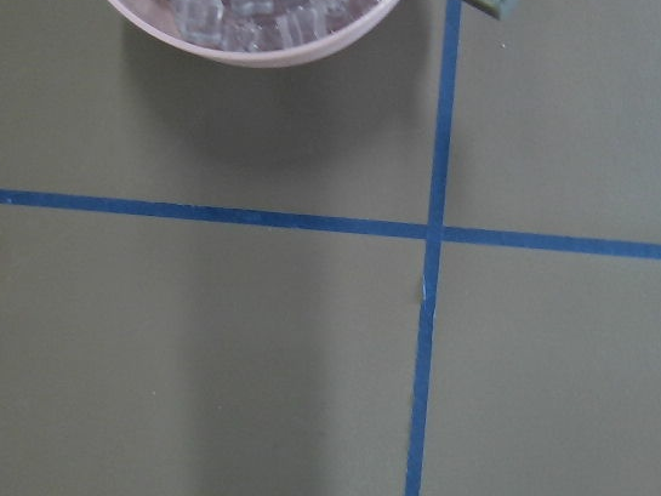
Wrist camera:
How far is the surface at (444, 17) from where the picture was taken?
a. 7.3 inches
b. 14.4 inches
b.
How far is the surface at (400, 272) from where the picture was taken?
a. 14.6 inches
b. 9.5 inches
a.
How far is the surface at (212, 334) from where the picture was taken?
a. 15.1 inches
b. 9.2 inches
a.
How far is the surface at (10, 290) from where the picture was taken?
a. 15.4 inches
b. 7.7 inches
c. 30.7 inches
a.
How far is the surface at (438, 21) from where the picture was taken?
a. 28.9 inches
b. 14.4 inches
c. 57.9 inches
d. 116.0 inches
b.
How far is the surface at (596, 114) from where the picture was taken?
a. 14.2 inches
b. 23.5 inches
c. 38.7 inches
a.
